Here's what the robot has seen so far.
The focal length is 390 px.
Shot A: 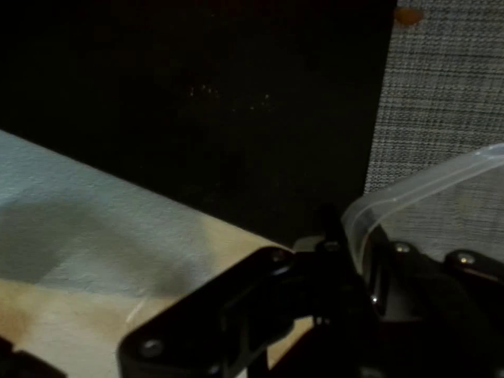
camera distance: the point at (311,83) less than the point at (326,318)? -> no
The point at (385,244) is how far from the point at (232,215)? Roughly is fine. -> 22 centimetres
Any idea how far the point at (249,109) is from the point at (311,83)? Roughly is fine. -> 5 centimetres
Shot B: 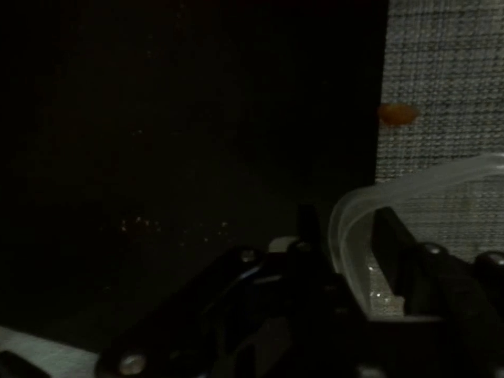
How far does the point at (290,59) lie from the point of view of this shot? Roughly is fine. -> 17 centimetres
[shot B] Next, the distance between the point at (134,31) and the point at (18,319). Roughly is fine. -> 20 centimetres
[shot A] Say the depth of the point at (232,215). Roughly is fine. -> 33 centimetres
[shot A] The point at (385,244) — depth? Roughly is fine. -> 13 centimetres
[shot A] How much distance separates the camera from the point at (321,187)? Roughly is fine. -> 30 centimetres
